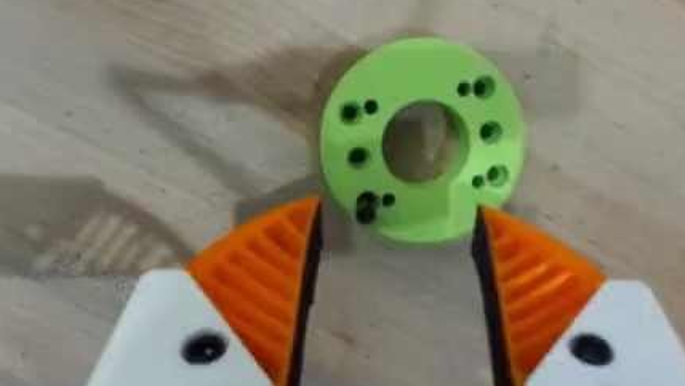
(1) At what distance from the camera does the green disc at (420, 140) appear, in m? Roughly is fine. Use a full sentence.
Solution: The depth of the green disc at (420, 140) is 0.26 meters.
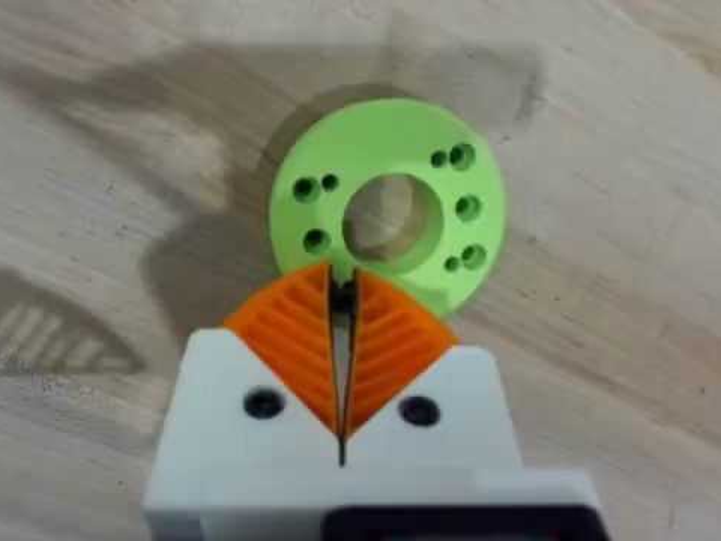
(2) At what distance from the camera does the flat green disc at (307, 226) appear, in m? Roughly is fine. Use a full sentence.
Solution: The depth of the flat green disc at (307, 226) is 0.20 meters.
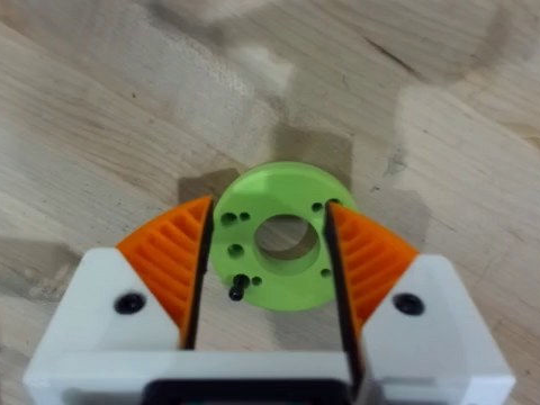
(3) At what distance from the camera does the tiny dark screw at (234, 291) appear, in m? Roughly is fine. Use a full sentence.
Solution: The depth of the tiny dark screw at (234, 291) is 0.23 meters.
